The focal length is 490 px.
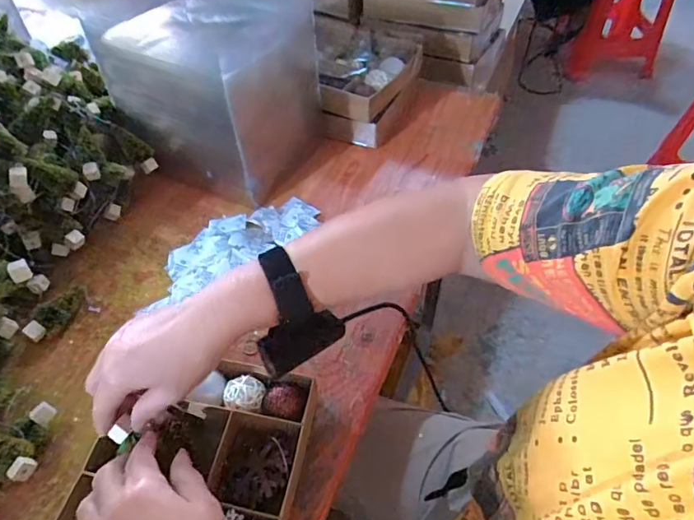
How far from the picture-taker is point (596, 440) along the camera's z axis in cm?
25.7

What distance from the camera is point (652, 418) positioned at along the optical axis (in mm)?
233

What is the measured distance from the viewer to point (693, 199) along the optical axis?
24.8cm

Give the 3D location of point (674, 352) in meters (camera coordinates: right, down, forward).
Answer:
(0.151, 0.043, 0.232)

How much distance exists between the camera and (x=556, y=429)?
0.284 metres

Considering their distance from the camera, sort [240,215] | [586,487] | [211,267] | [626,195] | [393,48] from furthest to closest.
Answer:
[393,48]
[240,215]
[211,267]
[626,195]
[586,487]

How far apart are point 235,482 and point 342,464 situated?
9.2 centimetres

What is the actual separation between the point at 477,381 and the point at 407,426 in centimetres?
68.3

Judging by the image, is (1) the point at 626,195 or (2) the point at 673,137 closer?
(1) the point at 626,195

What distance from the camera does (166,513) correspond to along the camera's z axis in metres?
0.282

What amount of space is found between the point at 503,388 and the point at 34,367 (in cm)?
106.8

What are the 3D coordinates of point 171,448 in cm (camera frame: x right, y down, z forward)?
(-14.3, 15.3, 39.3)

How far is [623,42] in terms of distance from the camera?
2.158 metres

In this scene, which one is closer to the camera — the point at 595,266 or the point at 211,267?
the point at 595,266

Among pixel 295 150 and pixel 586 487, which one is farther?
pixel 295 150

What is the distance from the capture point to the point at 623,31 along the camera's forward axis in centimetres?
214.6

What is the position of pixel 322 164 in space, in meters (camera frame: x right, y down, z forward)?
(-0.035, -0.133, 0.668)

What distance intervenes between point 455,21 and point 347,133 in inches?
10.68

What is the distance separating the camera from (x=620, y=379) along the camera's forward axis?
0.840 feet

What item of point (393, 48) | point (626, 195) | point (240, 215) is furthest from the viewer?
point (393, 48)

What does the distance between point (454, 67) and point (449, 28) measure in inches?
2.44

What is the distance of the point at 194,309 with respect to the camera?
0.350m
